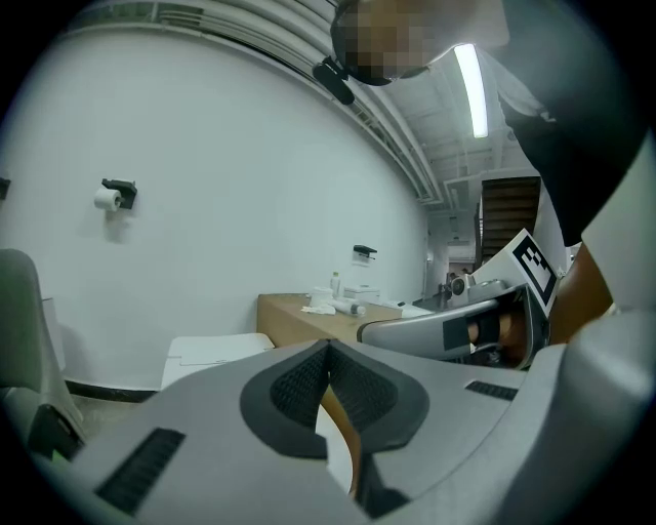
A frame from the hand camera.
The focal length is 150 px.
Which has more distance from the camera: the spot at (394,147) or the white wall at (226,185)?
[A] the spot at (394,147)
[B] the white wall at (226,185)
[A]
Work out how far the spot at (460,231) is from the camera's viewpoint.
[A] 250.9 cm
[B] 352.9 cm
[B]
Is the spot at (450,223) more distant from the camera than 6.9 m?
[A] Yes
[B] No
[B]
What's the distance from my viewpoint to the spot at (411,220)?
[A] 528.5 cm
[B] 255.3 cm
[B]
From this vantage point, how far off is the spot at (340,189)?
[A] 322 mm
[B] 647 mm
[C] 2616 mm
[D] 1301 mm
[D]
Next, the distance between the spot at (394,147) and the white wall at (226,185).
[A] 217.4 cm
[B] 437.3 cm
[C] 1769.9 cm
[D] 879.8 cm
[A]
